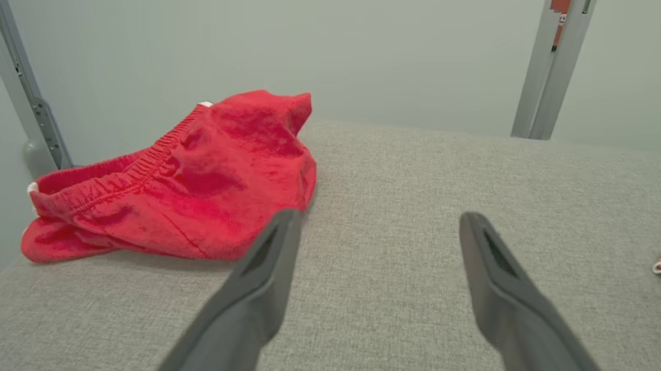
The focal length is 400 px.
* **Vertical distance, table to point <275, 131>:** 63 millimeters
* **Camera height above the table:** 191 millimeters
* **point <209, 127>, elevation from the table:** 76 millimeters
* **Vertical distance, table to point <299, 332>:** 0 millimeters
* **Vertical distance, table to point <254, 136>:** 63 millimeters
